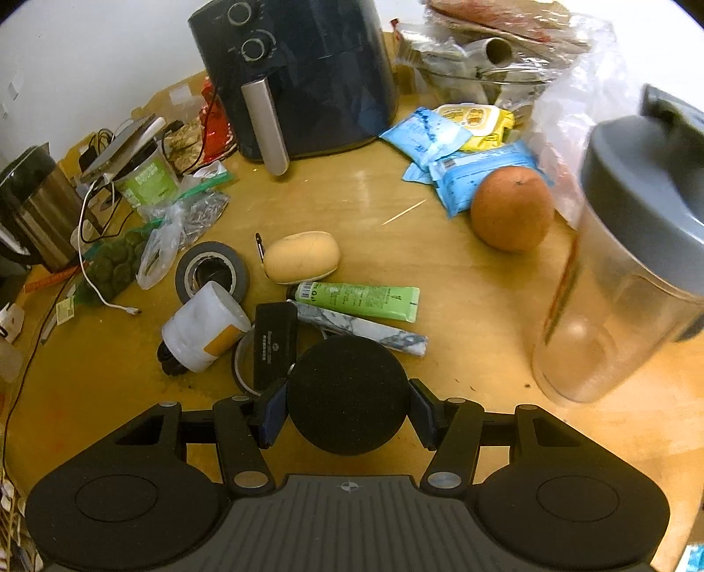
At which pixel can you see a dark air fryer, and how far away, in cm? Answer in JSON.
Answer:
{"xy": [304, 74], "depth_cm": 34.0}

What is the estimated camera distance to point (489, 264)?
278 mm

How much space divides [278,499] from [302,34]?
43.8 cm

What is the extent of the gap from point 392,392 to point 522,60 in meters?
0.378

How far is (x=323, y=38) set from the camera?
304mm

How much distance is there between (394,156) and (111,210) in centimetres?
62.5

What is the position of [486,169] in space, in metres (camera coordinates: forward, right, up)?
(0.303, 0.144, 0.144)

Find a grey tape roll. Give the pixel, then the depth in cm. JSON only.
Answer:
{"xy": [211, 272], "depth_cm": 30.1}

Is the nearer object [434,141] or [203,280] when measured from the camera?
[203,280]

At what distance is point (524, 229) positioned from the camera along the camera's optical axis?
24.5cm

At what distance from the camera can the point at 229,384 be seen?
0.875ft

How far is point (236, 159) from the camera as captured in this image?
1.745 ft

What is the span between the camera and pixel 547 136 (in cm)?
26.5

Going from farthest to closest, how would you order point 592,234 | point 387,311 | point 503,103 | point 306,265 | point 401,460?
1. point 503,103
2. point 306,265
3. point 387,311
4. point 401,460
5. point 592,234

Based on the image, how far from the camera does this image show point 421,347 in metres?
0.237

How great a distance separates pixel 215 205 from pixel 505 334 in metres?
0.400

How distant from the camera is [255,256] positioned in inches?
13.91

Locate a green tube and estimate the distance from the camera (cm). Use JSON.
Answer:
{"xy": [358, 299], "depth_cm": 26.4}

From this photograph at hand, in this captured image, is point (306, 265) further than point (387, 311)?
Yes

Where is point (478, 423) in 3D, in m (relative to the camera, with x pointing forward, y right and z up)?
(0.082, 0.036, -0.032)
